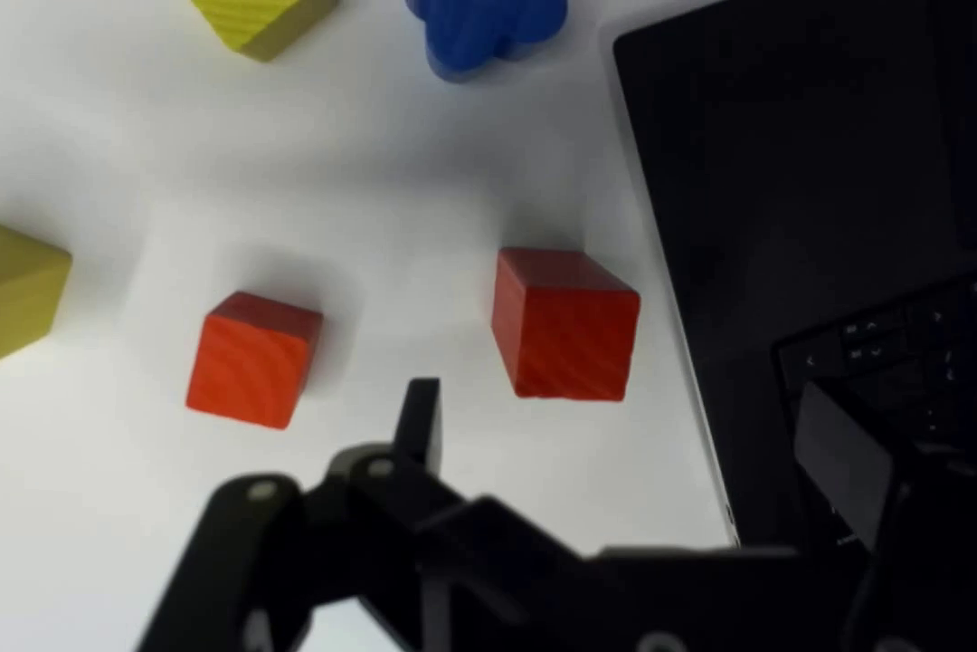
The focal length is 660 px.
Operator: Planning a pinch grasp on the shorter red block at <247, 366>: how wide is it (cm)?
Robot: 3.1
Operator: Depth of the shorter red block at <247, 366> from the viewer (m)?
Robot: 0.187
